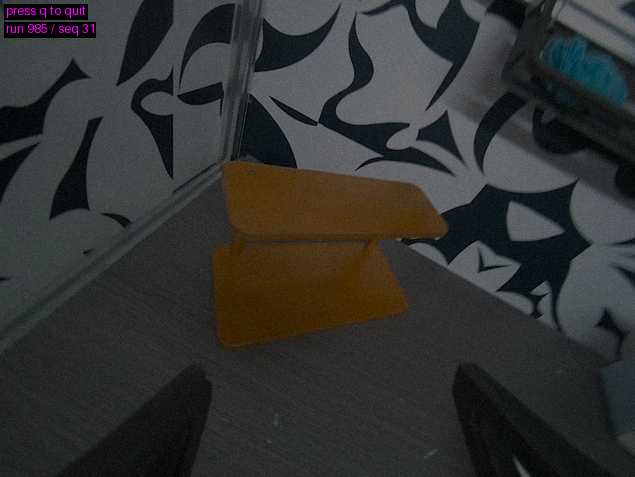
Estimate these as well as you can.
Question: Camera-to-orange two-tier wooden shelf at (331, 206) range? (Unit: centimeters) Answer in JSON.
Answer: {"answer_cm": 30.6}

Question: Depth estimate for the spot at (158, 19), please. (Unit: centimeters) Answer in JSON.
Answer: {"answer_cm": 29.8}

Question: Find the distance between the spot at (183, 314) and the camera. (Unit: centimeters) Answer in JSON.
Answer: {"answer_cm": 31.0}

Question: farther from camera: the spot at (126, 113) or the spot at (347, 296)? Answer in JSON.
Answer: {"answer": "spot at (347, 296)"}

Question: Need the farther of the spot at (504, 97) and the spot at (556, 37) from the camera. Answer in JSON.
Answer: {"answer": "spot at (504, 97)"}

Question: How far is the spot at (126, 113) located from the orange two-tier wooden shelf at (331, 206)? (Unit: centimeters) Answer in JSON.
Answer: {"answer_cm": 26.1}

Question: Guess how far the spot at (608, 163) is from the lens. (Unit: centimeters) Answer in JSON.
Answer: {"answer_cm": 40.7}

